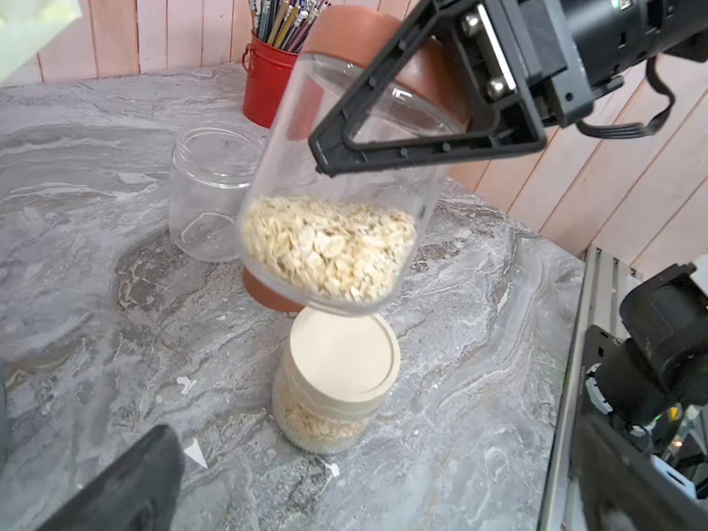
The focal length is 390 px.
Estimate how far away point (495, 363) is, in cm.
40.2
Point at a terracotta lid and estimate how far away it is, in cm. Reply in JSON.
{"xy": [352, 31], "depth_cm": 15.1}
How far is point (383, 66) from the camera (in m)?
0.14
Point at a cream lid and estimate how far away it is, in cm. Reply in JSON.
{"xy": [344, 351], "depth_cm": 26.4}
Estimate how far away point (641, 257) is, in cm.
65.3
